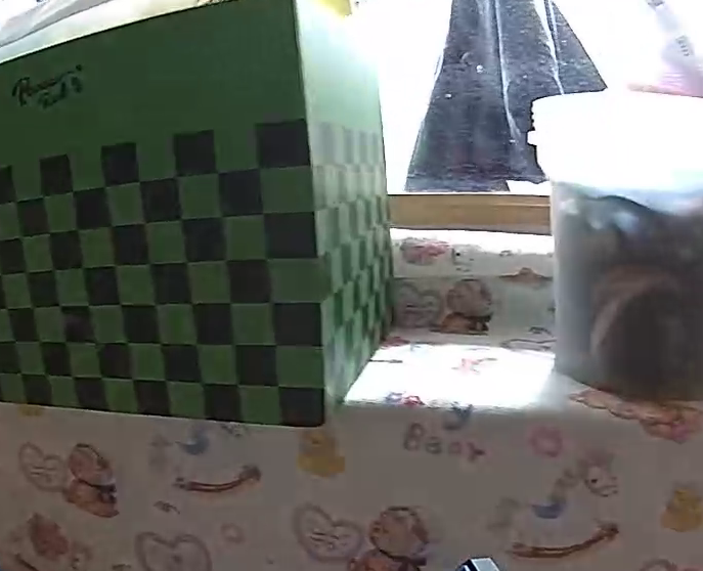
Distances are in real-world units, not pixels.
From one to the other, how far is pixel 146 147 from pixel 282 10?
0.060 m

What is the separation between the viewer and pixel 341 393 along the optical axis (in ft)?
0.685

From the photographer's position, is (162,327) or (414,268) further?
(414,268)

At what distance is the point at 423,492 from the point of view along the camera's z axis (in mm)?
210

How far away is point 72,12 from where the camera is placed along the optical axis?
22.5 cm

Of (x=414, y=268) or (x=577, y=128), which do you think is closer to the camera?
(x=577, y=128)

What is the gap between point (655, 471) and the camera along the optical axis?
0.622ft

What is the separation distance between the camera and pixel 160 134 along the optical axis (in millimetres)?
183

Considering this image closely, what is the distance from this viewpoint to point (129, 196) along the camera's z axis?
0.622 ft

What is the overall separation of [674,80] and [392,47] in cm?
39.7

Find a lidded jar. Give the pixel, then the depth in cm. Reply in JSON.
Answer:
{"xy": [646, 246], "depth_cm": 20.2}

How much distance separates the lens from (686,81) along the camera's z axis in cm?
35.2

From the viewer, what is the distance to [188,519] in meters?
0.236

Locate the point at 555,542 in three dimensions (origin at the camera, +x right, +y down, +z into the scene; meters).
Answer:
(0.075, 0.087, 0.202)

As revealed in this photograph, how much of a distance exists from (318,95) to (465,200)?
19.3cm

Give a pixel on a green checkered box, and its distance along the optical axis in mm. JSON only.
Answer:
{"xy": [160, 235], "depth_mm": 190}

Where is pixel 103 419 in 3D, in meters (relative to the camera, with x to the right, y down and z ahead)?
(-0.099, 0.053, 0.235)

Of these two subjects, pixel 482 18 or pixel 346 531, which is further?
pixel 482 18

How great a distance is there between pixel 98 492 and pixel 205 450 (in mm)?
62
